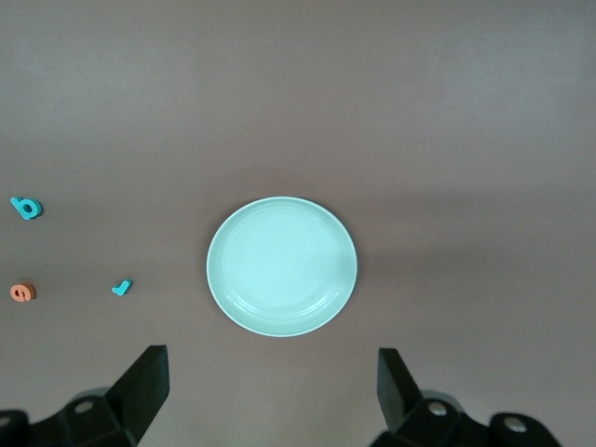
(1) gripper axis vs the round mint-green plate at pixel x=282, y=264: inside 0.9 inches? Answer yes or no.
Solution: no
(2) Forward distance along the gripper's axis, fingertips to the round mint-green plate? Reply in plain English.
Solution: Roughly 12.9 inches.
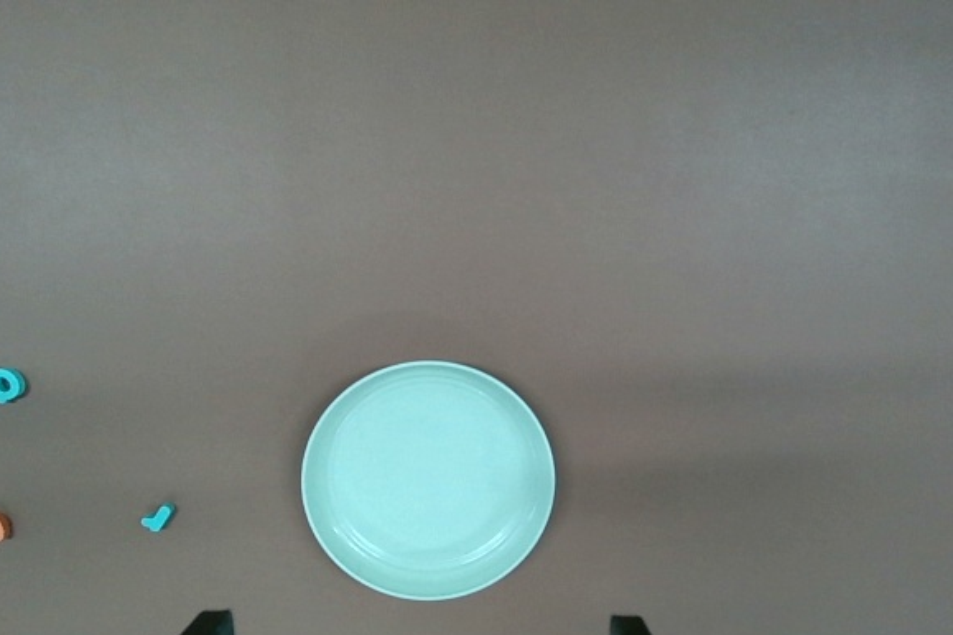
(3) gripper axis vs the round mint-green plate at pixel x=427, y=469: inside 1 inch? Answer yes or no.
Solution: no
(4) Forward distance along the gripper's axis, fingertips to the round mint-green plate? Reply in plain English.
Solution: Roughly 13.8 inches.
